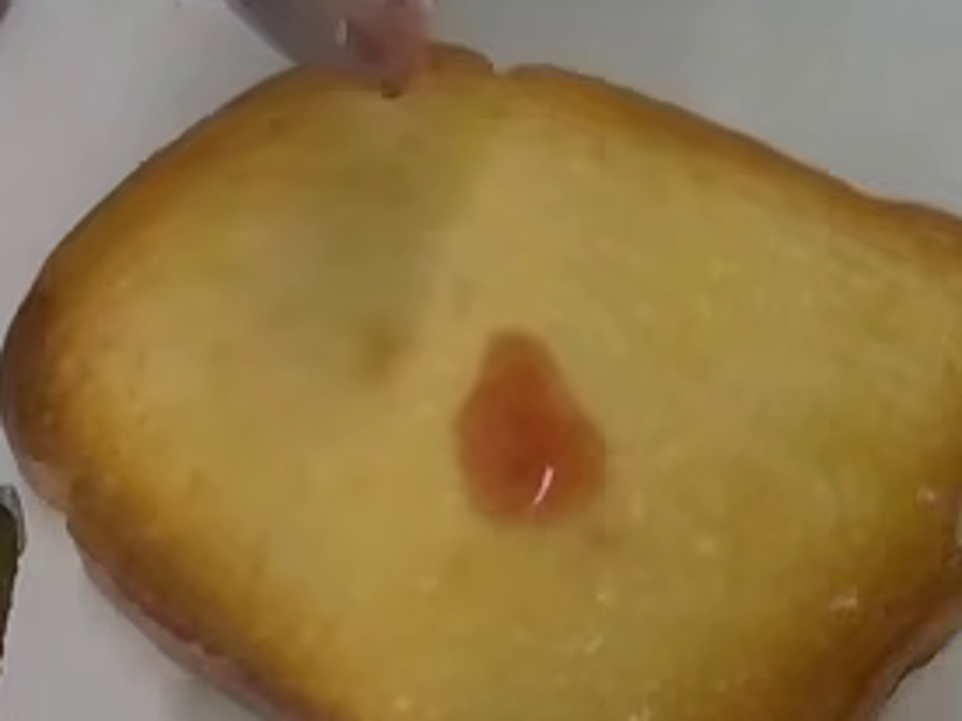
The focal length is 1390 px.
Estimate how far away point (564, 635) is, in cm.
15.1
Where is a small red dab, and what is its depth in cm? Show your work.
Location: (533, 453)
Edges: (460, 425), (592, 425)
Span in the image = 592 - 460 = 132 px
True span ≈ 1.6 cm
Distance = focal length × true span / span in the image = 1390 × 1.6 / 132 = 16.8 cm
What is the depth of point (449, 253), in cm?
19.1
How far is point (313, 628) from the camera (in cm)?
15.8
